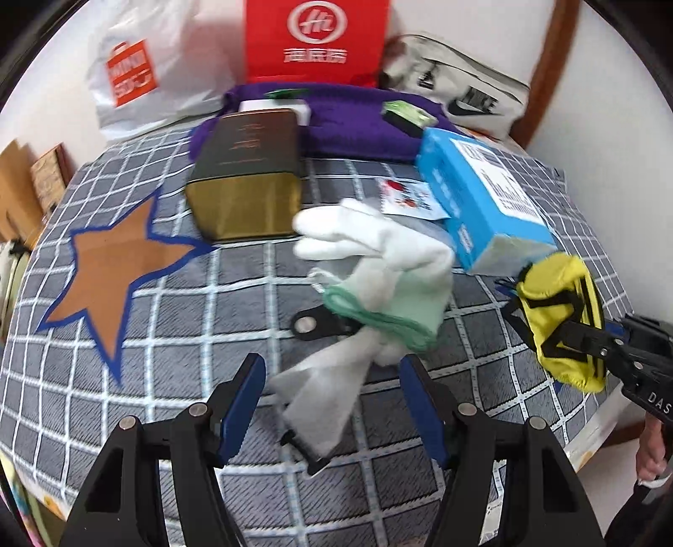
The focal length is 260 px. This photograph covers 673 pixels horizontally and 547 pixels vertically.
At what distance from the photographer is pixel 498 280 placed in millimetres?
198

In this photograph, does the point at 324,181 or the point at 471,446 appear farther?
the point at 324,181

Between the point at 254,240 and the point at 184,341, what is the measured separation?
0.09 meters

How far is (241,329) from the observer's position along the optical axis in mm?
152

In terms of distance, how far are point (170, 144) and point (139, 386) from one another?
31.1cm

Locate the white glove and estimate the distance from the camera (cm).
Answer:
(378, 269), 15.6 cm

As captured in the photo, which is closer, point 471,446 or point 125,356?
point 471,446

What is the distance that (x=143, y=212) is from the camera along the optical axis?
195 mm

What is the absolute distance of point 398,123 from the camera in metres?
0.32

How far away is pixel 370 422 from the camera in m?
0.13

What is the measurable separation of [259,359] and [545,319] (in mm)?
195

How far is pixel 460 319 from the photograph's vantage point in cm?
17.2

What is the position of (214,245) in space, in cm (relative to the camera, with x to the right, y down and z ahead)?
(-9.2, -3.6, 18.4)

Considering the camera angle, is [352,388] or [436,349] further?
[436,349]

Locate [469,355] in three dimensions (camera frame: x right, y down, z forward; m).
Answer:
(0.096, 0.044, 0.159)

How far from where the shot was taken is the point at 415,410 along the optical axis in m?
0.09

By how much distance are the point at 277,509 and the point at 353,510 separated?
0.135 feet

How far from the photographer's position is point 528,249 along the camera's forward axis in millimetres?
165
